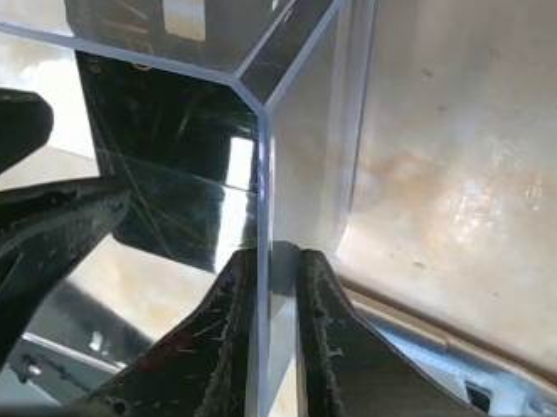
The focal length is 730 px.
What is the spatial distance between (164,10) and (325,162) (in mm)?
46

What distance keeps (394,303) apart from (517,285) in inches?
1.71

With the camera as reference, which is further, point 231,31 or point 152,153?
point 152,153

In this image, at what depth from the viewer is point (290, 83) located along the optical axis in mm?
114

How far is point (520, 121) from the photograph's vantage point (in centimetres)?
14.8

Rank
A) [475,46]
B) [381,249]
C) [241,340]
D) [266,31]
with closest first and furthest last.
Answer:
1. [241,340]
2. [266,31]
3. [475,46]
4. [381,249]

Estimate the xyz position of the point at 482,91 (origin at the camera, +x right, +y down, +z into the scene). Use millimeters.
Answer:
(42, -24, 148)

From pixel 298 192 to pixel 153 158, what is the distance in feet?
0.117

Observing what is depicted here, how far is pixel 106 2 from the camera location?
13.5 centimetres

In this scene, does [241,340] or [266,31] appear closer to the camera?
[241,340]

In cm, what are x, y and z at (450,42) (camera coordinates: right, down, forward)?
(3.5, -3.4, 14.6)

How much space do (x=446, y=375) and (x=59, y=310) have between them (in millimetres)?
220

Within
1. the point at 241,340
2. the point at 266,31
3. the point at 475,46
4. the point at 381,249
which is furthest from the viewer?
the point at 381,249

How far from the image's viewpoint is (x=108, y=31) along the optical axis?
13.6 centimetres

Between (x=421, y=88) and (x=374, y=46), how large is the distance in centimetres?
1.4

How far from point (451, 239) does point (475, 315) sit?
2.6 centimetres

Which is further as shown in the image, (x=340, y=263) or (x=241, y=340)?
(x=340, y=263)

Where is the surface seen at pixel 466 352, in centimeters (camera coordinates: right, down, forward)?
(5.3, 4.0, 20.4)

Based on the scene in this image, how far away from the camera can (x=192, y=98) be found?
0.137 metres

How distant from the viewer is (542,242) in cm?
16.5

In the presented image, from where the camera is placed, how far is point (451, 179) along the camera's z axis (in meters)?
0.169

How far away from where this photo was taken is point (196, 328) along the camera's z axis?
0.331ft

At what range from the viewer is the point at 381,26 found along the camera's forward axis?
0.501 ft
